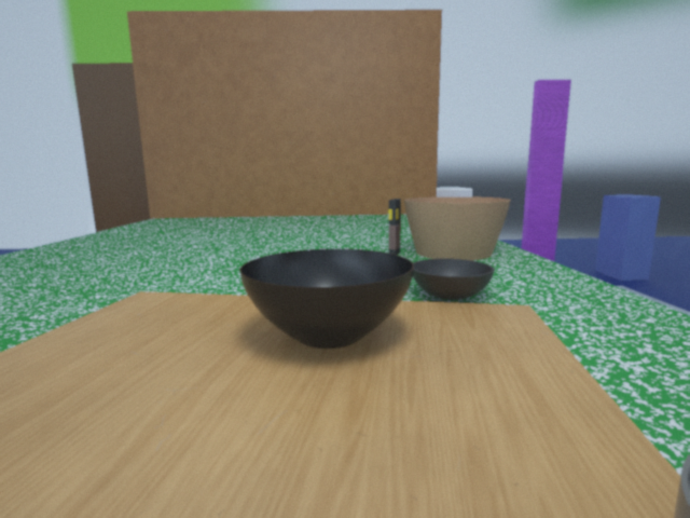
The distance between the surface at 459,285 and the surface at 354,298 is 6.5 inches.
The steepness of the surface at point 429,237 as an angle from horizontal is 74°.
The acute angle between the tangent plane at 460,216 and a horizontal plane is 78°.
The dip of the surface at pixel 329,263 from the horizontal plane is 70°.
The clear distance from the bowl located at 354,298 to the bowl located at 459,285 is 2.3 inches.
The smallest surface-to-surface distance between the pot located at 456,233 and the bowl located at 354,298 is 9.4 inches.
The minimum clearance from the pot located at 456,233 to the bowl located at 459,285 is 4.8 inches.
